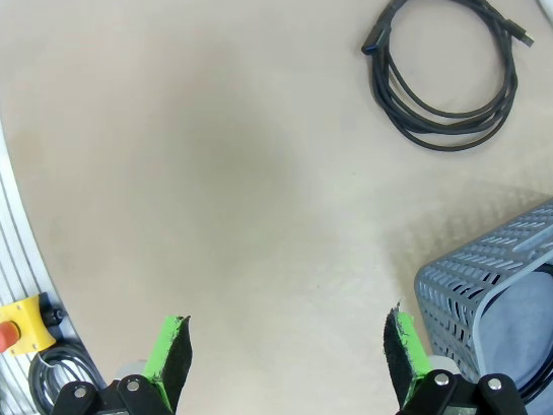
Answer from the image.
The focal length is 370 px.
### For this image, is the surface at [146, 307] less than 20 cm away from the camera?
(1) Yes (2) No
2

### i need the depth for the surface at [317, 204]
(1) 30 cm (2) 18 cm
1

### i need the depth for the surface at [409, 372]
(1) 4 cm (2) 2 cm (3) 9 cm
3

